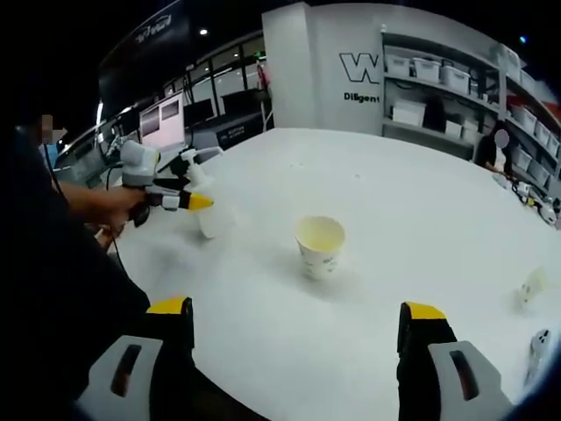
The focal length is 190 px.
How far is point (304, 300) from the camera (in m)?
0.261
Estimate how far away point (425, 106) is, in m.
1.533
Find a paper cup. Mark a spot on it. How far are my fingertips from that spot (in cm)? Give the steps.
Where the fingertips would meet: at (301, 293), depth: about 12.8 cm
Paper cup: at (320, 236), depth: about 28.5 cm
Ahead = object depth - fingertip depth = 28.5 - 12.8 = 15.7 cm
Right of the fingertips: about 4.3 cm
Down from the fingertips: about -2.6 cm
Straight-line distance = sqrt(ahead^2 + right^2 + down^2) = sqrt(15.7^2 + 4.3^2 + (-2.6)^2) = 16.5 cm
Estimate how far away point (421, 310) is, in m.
0.074
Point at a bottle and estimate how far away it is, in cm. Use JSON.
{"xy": [215, 219], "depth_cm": 37.2}
